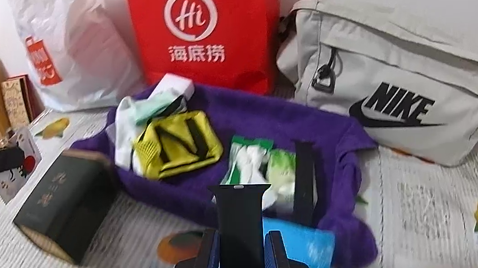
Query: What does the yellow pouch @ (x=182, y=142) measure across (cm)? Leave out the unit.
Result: 10.0
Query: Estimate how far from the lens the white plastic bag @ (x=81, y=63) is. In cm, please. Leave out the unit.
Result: 38.7
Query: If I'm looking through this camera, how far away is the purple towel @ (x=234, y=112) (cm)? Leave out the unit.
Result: 42.9
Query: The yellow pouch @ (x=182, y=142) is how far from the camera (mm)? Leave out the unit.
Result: 337
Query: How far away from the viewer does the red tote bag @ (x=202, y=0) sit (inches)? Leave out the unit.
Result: 13.6
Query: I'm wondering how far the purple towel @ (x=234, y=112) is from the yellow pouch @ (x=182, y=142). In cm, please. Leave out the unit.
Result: 12.5
